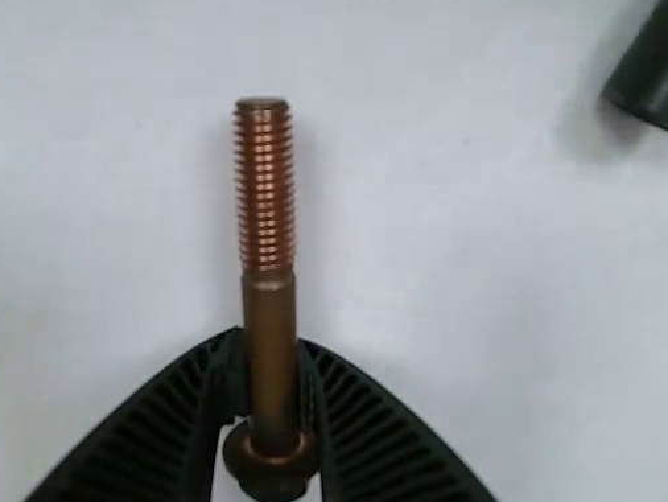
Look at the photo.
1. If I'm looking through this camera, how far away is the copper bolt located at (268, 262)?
Approx. 10.6 centimetres
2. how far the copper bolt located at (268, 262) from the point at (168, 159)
Approx. 3.0 centimetres
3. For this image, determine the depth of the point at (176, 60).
Approx. 10.8 centimetres
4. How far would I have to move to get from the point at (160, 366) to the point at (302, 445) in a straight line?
Approx. 3.8 centimetres
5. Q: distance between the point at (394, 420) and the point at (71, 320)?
Approx. 7.3 centimetres
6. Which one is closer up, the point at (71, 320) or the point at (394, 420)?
The point at (394, 420)
